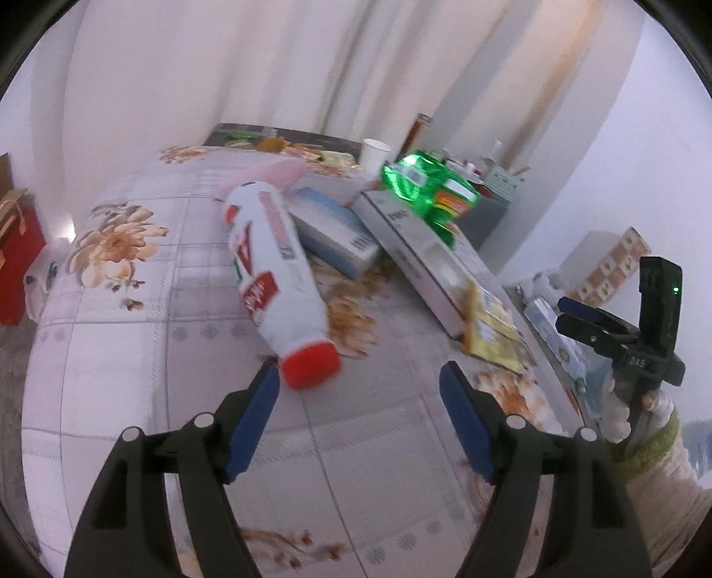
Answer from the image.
closer one? the white bottle seen at [272, 271] / the paper cup seen at [374, 154]
the white bottle
Which is at a greater distance from the camera, the spot at [277, 142] or the spot at [324, 501]?
the spot at [277, 142]
Where along the depth axis is the floral tablecloth seen at [134, 347], counting from the camera?
16.0 cm
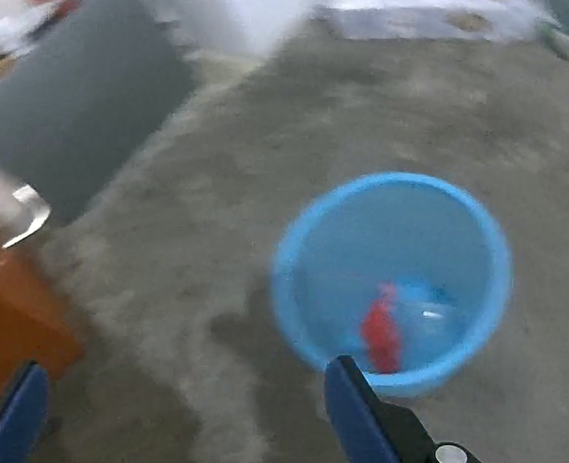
closer one? the spot at [316, 126] / the spot at [14, 326]
the spot at [14, 326]
Which is at a greater distance from the camera, the spot at [239, 399] or the dark cabinet seen at [89, 102]?
the dark cabinet seen at [89, 102]
Where along the depth axis is the spot at [52, 332], counting from the camera?
72.7 cm
